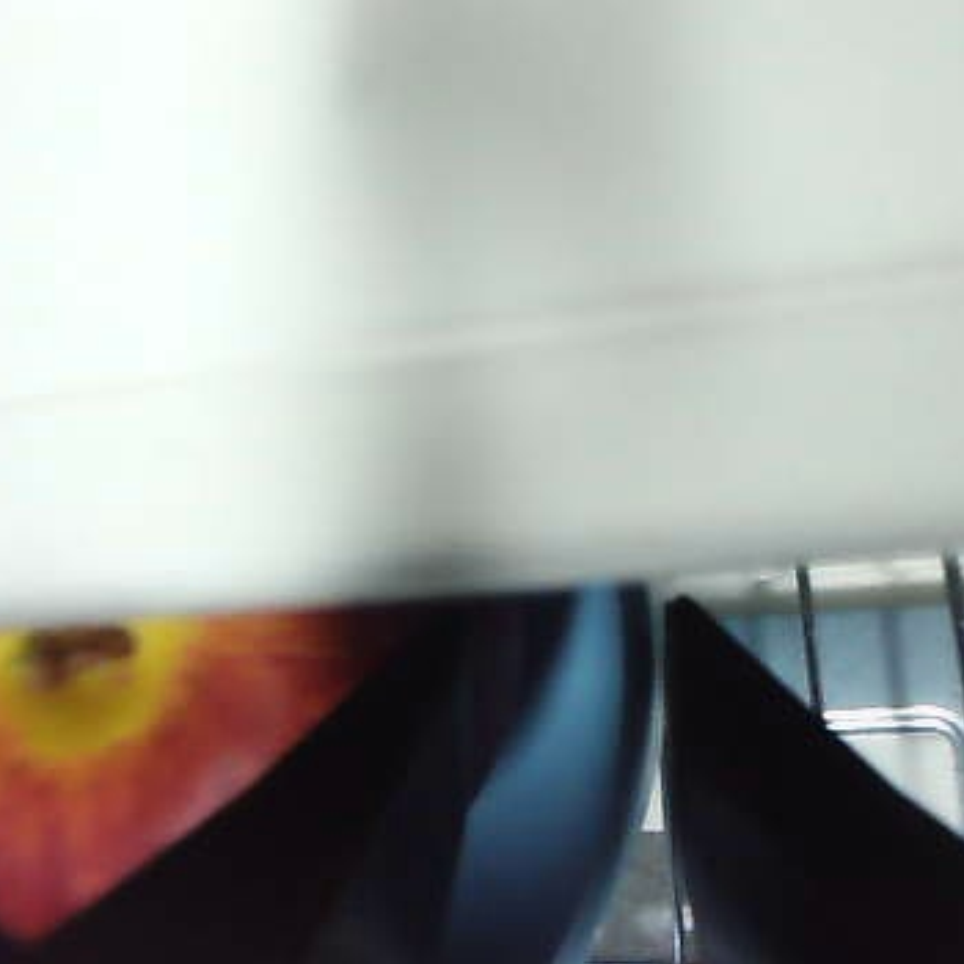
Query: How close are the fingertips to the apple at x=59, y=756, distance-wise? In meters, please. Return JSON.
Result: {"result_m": 0.054}
